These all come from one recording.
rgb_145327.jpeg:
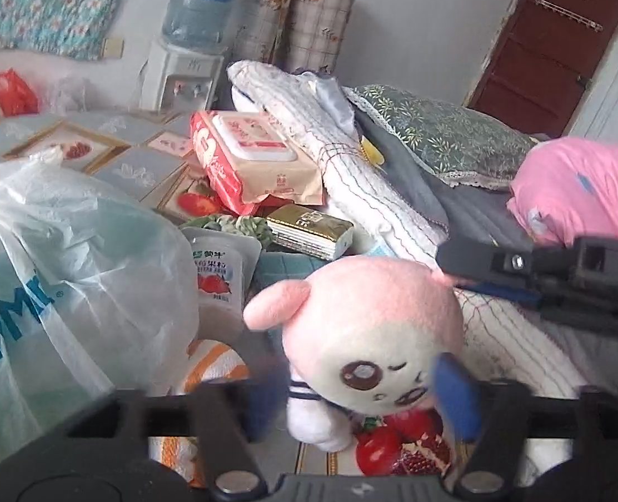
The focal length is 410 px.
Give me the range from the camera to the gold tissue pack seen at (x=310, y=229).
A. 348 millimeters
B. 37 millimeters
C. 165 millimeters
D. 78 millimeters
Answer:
A
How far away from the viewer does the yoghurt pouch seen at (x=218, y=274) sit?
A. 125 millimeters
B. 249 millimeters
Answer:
B
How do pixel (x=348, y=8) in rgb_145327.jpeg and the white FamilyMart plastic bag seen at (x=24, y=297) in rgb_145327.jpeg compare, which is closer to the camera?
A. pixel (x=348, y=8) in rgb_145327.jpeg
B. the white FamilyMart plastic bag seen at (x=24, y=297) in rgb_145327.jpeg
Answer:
B
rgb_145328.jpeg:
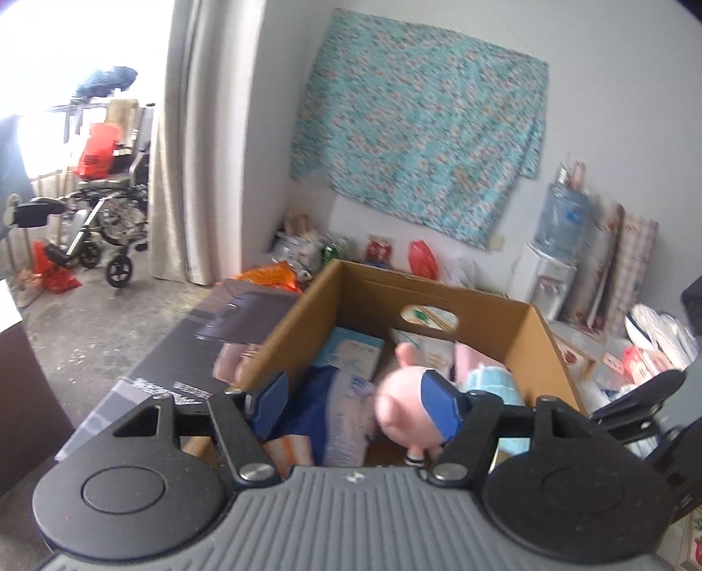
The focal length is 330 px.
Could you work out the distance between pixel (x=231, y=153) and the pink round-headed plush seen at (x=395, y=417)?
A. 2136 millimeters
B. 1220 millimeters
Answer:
B
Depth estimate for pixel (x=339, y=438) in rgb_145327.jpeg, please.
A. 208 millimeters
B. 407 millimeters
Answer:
A
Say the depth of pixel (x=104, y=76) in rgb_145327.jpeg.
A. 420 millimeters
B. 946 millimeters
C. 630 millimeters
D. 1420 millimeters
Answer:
D
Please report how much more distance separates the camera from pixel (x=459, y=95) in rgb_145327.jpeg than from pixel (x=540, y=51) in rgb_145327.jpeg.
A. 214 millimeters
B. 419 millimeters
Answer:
B
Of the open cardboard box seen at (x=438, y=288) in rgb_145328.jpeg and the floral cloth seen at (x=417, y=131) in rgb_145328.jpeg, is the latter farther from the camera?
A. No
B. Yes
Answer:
B
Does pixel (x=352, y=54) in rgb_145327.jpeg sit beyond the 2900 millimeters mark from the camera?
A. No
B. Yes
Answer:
A
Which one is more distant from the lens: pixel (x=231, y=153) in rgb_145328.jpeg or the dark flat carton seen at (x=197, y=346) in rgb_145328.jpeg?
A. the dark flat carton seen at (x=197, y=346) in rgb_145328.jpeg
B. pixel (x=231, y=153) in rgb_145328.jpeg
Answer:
B
